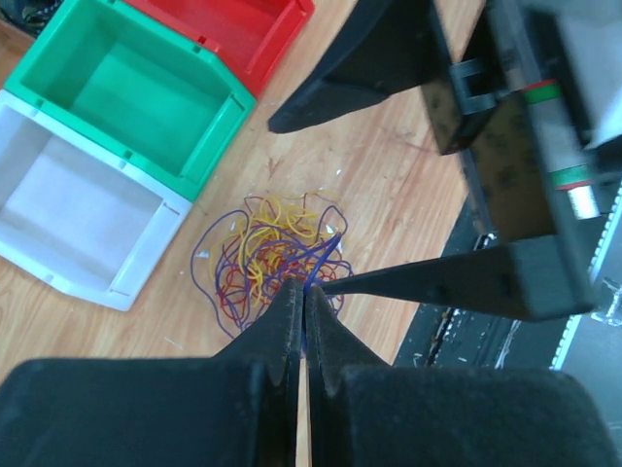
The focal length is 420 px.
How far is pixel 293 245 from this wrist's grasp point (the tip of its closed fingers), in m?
0.291

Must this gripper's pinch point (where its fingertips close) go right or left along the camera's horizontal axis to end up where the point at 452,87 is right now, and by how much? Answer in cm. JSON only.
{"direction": "right", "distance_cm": 5.6}

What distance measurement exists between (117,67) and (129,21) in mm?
78

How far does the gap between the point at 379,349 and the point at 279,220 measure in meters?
0.170

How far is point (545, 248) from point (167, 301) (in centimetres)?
38.4

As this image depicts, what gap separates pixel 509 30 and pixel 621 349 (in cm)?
47.8

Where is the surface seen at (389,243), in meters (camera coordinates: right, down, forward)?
(0.083, 0.011, 0.449)

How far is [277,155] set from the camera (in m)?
0.449

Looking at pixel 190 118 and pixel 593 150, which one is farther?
pixel 190 118

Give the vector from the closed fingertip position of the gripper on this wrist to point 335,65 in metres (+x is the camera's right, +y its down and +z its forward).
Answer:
(0.013, -0.089, 0.024)

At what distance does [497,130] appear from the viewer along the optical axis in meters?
0.126

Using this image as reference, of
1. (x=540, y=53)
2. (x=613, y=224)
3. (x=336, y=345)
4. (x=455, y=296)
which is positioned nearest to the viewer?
(x=336, y=345)

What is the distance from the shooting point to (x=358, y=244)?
44.6 centimetres

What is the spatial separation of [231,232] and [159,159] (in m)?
0.107

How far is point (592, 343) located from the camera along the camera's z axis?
1.483 feet

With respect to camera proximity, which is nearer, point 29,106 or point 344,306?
point 29,106

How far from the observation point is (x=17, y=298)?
16.25 inches

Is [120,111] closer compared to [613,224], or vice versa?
[120,111]

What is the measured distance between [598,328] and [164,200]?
471mm

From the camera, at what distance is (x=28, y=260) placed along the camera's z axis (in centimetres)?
34.2

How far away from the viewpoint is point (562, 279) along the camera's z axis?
106 mm

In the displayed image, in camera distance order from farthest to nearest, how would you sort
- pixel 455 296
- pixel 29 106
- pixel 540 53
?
pixel 29 106, pixel 455 296, pixel 540 53

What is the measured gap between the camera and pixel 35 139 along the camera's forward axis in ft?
1.340

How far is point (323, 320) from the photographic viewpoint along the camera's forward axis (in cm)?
10.4

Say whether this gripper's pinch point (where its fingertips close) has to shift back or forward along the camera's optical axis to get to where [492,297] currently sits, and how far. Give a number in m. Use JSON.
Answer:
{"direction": "back", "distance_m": 0.025}

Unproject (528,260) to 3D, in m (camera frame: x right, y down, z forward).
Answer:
(0.056, 0.007, 0.108)

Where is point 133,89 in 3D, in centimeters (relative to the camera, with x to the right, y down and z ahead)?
(-18.9, -15.2, 44.2)
